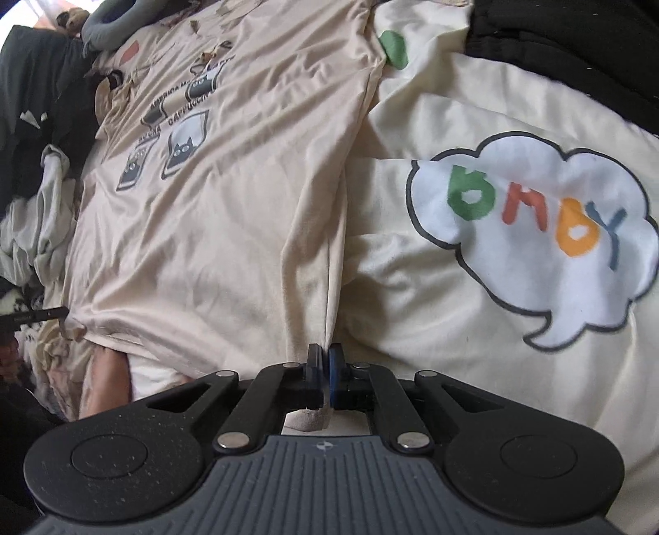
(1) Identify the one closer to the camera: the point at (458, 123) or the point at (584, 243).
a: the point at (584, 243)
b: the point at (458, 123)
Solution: a
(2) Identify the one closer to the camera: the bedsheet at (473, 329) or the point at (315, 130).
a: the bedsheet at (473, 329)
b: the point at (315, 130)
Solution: a
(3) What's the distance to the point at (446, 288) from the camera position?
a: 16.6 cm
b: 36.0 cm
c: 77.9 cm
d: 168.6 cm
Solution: a
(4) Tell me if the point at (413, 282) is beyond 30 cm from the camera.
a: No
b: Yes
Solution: a
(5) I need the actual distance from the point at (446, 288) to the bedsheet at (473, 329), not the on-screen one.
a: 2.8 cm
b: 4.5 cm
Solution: a
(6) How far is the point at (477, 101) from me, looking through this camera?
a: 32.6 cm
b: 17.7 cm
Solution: b
